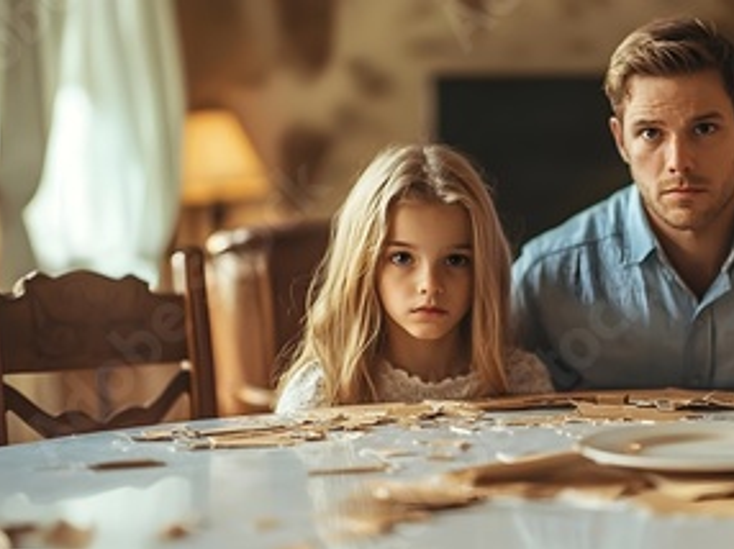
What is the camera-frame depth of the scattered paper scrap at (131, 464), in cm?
86.5
